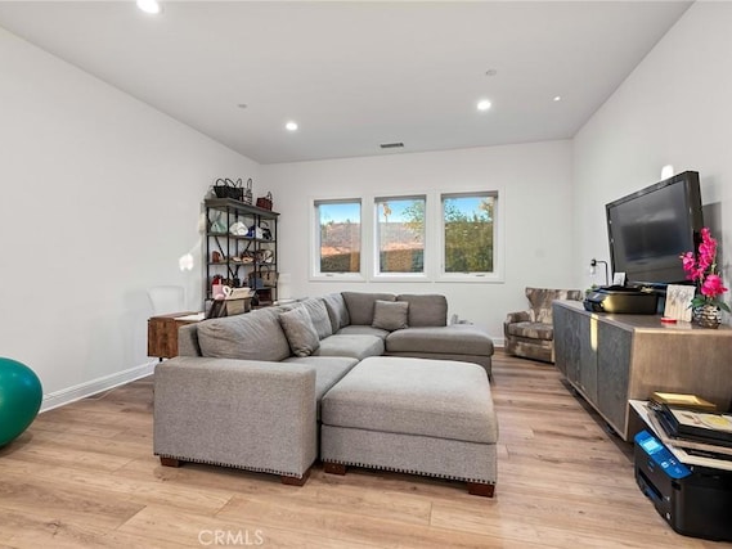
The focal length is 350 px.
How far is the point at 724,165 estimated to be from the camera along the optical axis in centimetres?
206

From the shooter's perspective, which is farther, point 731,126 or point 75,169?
point 75,169

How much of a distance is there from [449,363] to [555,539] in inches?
43.1

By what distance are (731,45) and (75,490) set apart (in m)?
4.19

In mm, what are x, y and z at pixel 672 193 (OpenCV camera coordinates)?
(1925, -509, 2250)

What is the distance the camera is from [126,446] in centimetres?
216

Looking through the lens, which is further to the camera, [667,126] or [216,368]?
[667,126]

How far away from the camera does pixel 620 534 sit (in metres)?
1.47

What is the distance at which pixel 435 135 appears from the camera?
173 inches

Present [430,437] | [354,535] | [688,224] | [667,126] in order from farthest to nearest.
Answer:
1. [667,126]
2. [688,224]
3. [430,437]
4. [354,535]

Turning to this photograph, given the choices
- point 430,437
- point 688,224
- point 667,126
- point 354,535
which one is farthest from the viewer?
point 667,126

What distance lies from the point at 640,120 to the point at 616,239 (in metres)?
0.99

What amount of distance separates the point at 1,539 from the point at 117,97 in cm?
341

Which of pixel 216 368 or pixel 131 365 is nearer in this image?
pixel 216 368

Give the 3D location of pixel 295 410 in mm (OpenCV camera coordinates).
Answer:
(-347, 665, 1724)

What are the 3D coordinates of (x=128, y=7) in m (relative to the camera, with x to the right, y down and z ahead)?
(-1.52, -1.70, 2.24)

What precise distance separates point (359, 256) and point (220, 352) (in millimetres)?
3617

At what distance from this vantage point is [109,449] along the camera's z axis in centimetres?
213

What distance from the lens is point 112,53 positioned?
272cm

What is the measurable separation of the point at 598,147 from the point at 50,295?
5.26 meters

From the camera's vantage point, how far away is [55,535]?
1.44m

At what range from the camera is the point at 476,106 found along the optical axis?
3.61 m

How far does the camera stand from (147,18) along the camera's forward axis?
2339mm
